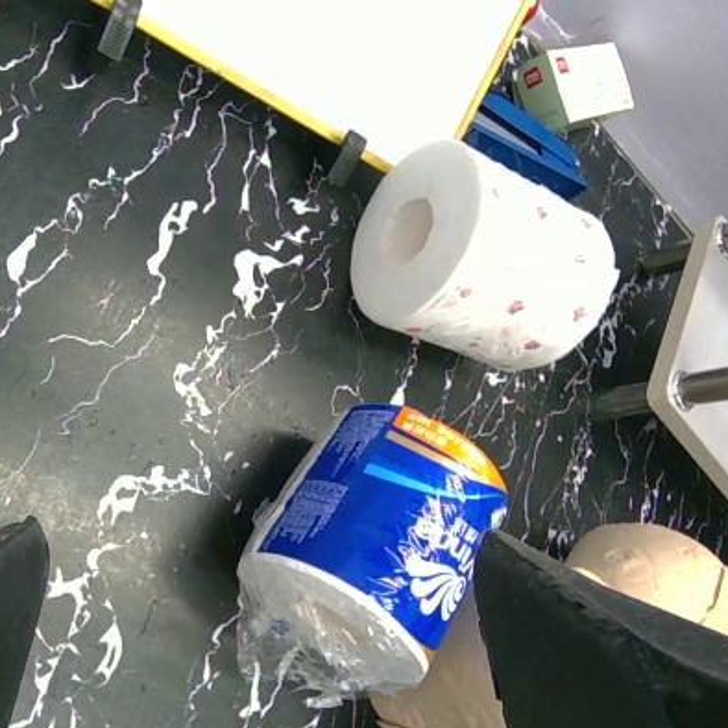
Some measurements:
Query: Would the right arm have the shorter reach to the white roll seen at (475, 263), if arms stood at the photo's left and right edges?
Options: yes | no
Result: yes
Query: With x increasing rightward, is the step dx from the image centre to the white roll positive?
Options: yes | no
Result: yes
